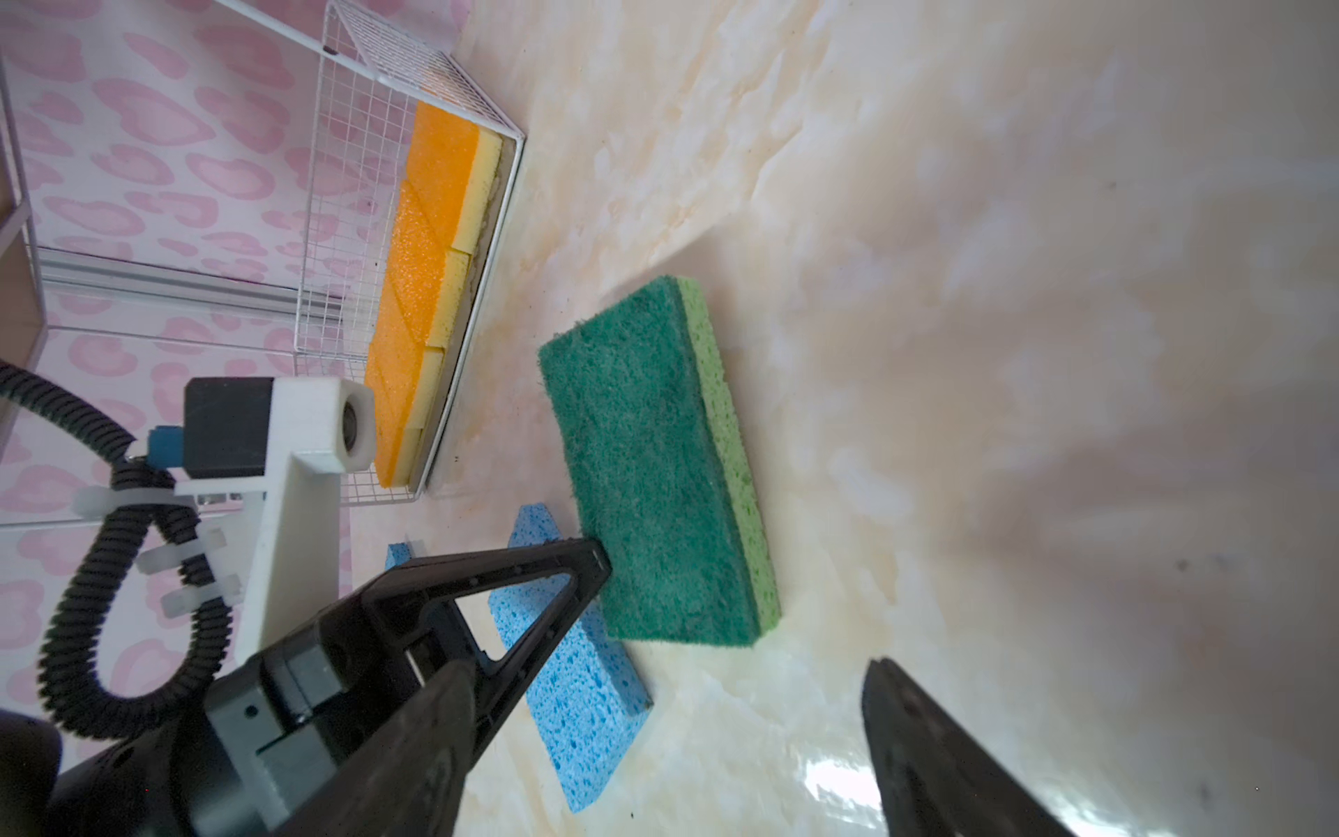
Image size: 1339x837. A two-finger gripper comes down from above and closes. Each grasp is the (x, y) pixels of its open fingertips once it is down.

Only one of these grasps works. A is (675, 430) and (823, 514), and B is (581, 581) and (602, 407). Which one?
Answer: A

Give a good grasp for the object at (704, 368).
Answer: [[596, 448], [749, 375]]

